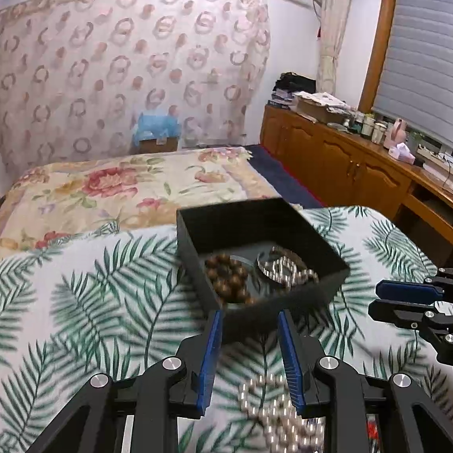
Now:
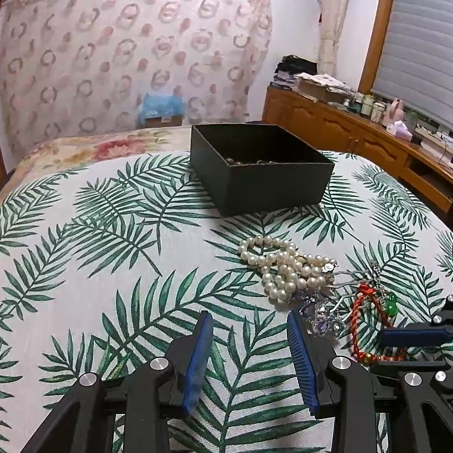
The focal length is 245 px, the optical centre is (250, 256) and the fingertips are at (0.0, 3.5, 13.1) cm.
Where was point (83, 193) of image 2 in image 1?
[59, 295]
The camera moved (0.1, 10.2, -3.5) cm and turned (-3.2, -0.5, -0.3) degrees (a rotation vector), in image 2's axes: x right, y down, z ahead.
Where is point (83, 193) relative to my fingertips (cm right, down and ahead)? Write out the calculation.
Match in image 1: (59, 295)
Lens distortion: too large to triangulate
Estimated depth ≈ 23.3 cm
Right of the camera ≈ -19.8 cm
Down from the camera ≈ -7.5 cm
Offset = (right, down, depth) - fingertips = (-19.8, -7.5, 23.3) - (0.0, 3.5, 13.1) = (-19.8, -11.0, 10.2) cm
Would the fingertips close on that exact spot? no
